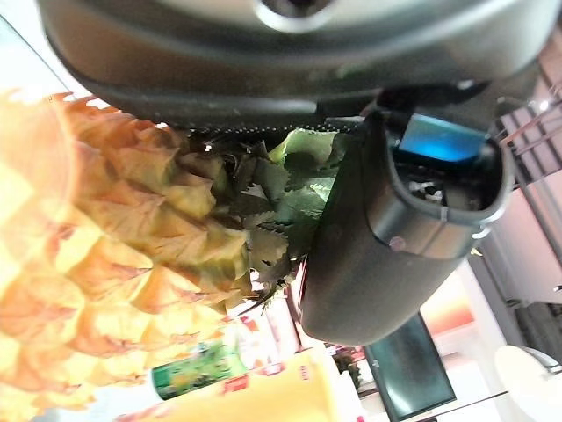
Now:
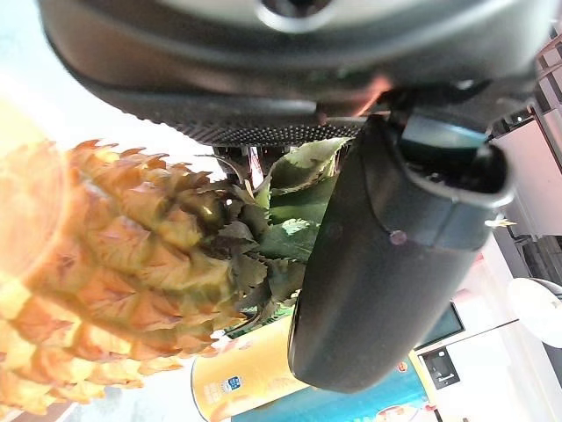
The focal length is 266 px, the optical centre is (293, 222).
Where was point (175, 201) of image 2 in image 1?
moved
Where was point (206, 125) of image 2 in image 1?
on the gripper
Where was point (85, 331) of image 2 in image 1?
moved
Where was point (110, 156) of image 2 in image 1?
moved
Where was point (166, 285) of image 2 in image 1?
moved
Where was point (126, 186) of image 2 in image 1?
moved
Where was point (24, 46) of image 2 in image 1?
out of view
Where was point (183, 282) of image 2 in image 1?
moved
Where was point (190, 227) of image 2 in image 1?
moved
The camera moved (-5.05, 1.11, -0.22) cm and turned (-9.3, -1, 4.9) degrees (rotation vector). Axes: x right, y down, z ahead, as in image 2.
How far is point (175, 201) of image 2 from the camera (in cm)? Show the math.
Same point in image 1: it moved, so can't triangulate
Estimated depth ~ 8.3 cm
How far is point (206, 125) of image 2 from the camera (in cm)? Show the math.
Same point in image 1: it moves with the camera, so can't triangulate
Estimated depth ~ 6.2 cm
